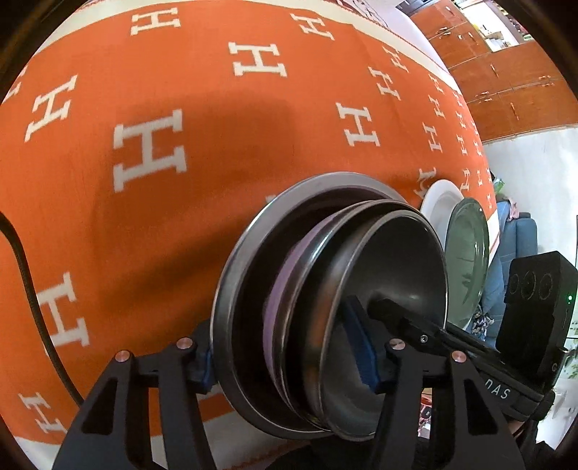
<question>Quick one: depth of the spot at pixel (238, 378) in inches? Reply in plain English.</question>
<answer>Roughly 3.1 in from the viewpoint.</answer>
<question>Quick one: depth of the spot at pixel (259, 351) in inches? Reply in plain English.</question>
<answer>Roughly 3.5 in from the viewpoint.</answer>
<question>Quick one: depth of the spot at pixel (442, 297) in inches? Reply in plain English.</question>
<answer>Roughly 4.5 in from the viewpoint.</answer>
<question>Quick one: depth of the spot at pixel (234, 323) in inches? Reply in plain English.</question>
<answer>Roughly 3.2 in from the viewpoint.</answer>
